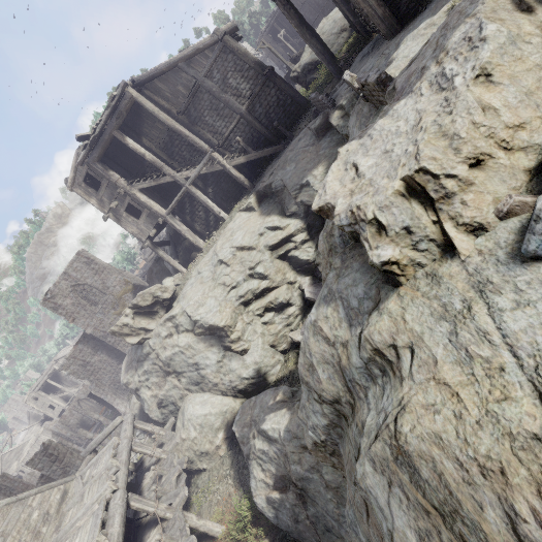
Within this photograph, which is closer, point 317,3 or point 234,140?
point 234,140

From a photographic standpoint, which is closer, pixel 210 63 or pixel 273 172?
pixel 273 172

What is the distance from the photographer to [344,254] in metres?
4.43

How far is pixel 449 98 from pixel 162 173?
17.8m

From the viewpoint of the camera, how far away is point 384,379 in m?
2.87

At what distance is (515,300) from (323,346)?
2121 millimetres

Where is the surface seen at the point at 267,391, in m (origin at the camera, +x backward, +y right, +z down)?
(-10.49, -0.14, 3.84)

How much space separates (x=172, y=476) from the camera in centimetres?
1378

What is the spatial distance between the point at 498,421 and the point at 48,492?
1671cm

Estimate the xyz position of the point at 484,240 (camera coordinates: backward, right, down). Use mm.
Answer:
(-2651, 1621, -236)

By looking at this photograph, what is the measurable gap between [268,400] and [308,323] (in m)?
6.59

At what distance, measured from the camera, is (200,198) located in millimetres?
19083

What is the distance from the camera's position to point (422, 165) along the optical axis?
2849 mm

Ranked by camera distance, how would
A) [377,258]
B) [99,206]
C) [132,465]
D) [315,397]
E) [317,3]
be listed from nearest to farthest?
1. [377,258]
2. [315,397]
3. [132,465]
4. [99,206]
5. [317,3]

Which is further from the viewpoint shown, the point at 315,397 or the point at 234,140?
the point at 234,140

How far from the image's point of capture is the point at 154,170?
20649mm

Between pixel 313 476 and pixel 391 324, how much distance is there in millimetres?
6453

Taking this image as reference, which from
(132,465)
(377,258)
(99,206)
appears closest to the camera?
(377,258)

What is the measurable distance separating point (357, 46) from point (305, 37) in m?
2.91

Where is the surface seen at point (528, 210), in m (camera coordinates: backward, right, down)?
(-2.53, 1.84, -0.44)

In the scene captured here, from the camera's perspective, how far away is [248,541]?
35.1 feet

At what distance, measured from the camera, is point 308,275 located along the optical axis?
16.0m

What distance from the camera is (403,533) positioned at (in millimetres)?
2081
